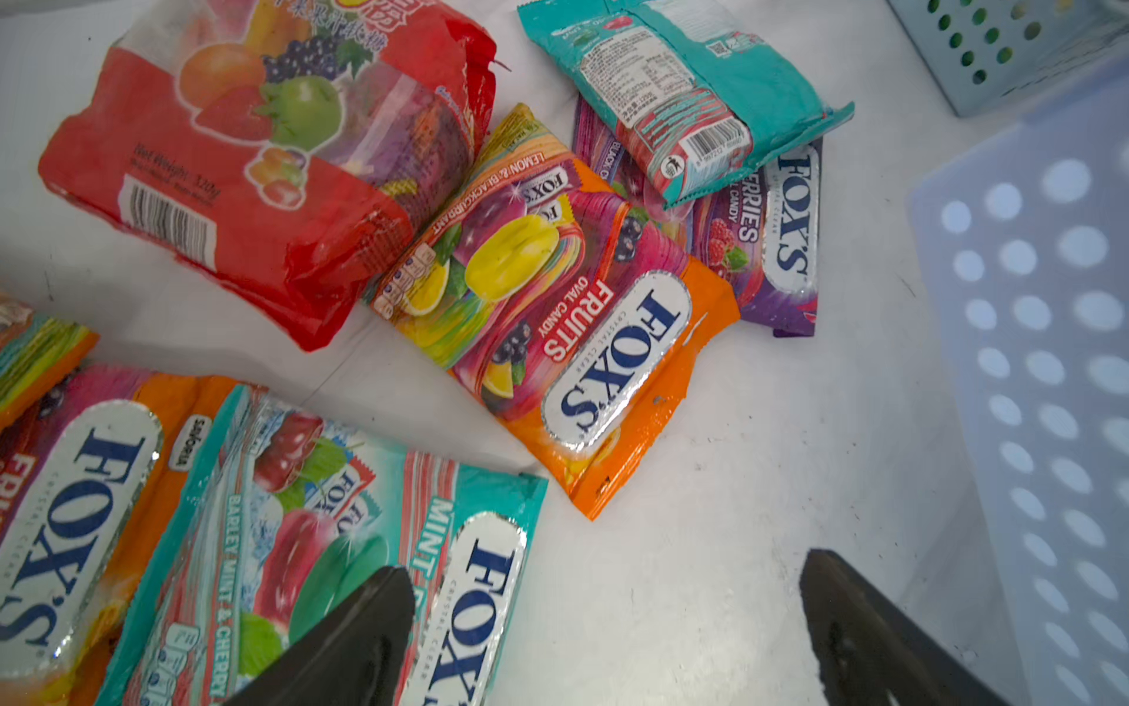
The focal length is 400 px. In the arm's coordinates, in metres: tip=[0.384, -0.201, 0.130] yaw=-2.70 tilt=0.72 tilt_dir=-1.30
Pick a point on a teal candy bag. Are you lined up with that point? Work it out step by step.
Teal candy bag: pixel (707, 104)
Spot straight below the gripper: (550, 515)
Gap right in the picture ~ 0.068 m
Gap up in the picture ~ 0.178 m
Picture right, in the arm's axes = (cos(yaw), sin(yaw)) = (cos(-2.70), sin(-2.70)) = (-0.904, -0.427)
Picture up, in the arm's axes = (-sin(yaw), cos(yaw)) = (0.427, -0.904)
Move = gap right * picture right + gap up * picture up = 0.068 * (-0.904, -0.427) + 0.178 * (0.427, -0.904) = (0.015, -0.190) m
Goal = tip + move = (0.384, -0.201) + (0.015, -0.190) = (0.399, -0.391) m
Distance to move = sqrt(0.015**2 + (-0.190)**2) = 0.191 m
Lined up (within 0.02 m)? 0.191 >= 0.02, so no
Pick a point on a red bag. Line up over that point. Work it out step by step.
Red bag: pixel (276, 136)
Spot straight below the gripper: (550, 515)
Gap right in the picture ~ -0.116 m
Gap up in the picture ~ 0.145 m
Picture right, in the arm's axes = (cos(yaw), sin(yaw)) = (cos(-2.70), sin(-2.70)) = (-0.904, -0.427)
Picture up, in the arm's axes = (-sin(yaw), cos(yaw)) = (0.427, -0.904)
Move = gap right * picture right + gap up * picture up = -0.116 * (-0.904, -0.427) + 0.145 * (0.427, -0.904) = (0.167, -0.082) m
Goal = tip + move = (0.384, -0.201) + (0.167, -0.082) = (0.551, -0.283) m
Distance to move = sqrt(0.167**2 + (-0.082)**2) = 0.186 m
Lined up already (within 0.02 m)? 0.186 >= 0.02, so no
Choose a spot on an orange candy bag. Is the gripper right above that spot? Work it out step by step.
Orange candy bag: pixel (547, 295)
Spot straight below the gripper: (550, 515)
Gap right in the picture ~ -0.005 m
Gap up in the picture ~ 0.094 m
Picture right, in the arm's axes = (cos(yaw), sin(yaw)) = (cos(-2.70), sin(-2.70)) = (-0.904, -0.427)
Picture up, in the arm's axes = (-sin(yaw), cos(yaw)) = (0.427, -0.904)
Move = gap right * picture right + gap up * picture up = -0.005 * (-0.904, -0.427) + 0.094 * (0.427, -0.904) = (0.045, -0.083) m
Goal = tip + move = (0.384, -0.201) + (0.045, -0.083) = (0.429, -0.284) m
Distance to move = sqrt(0.045**2 + (-0.083)**2) = 0.094 m
Lined up (within 0.02 m)? 0.094 >= 0.02, so no
